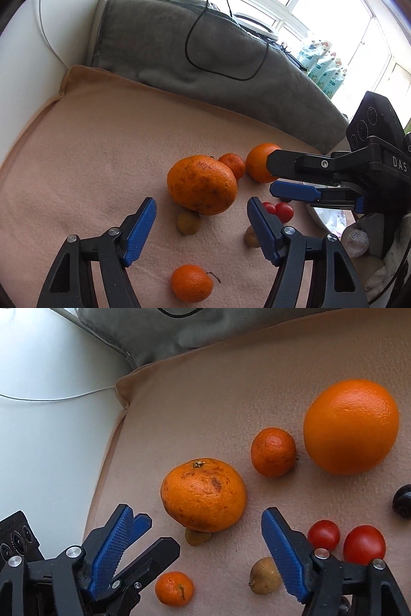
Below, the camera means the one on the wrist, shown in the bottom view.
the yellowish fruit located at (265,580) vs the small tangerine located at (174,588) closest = The yellowish fruit
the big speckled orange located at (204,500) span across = 0.066 metres
